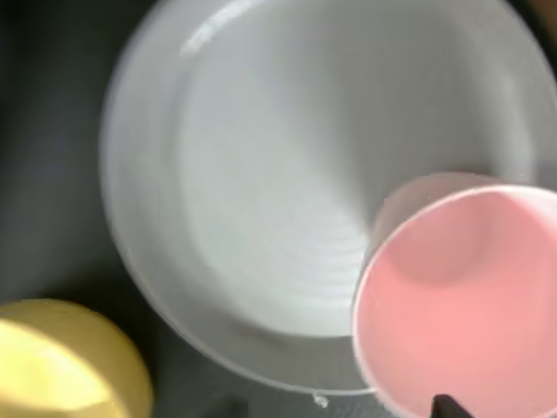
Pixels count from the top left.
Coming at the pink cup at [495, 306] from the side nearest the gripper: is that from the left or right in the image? Left.
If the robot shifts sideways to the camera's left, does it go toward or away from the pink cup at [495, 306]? Away from.
